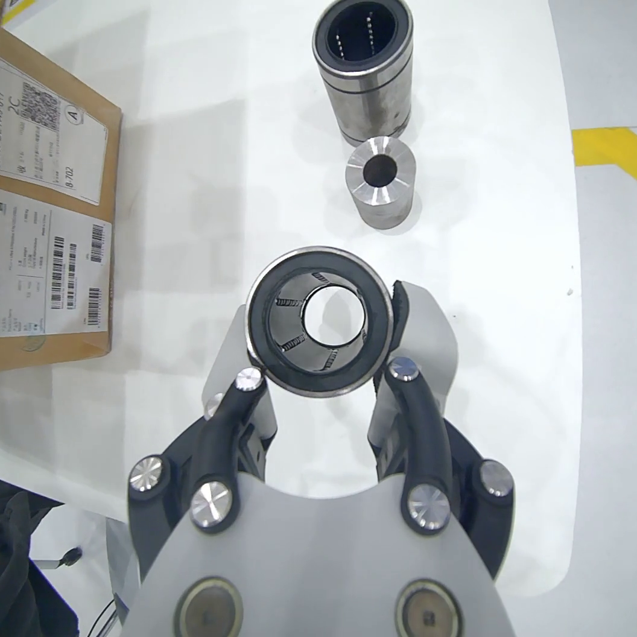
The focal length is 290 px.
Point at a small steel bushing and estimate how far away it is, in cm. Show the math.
Location: (383, 183)
Endpoints: (346, 182), (414, 182)
Span in pixels = 414 − 346 = 68 px
Real span ≈ 3.6 cm
Distance = focal length × real span ÷ span in pixels = 290 × 3.6 ÷ 68 = 15.4 cm
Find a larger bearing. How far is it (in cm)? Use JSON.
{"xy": [361, 72], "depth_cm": 13.4}
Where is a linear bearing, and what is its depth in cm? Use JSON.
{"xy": [285, 353], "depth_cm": 10.6}
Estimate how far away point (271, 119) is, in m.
0.22
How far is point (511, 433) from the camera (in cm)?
17.7
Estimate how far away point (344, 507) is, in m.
0.06
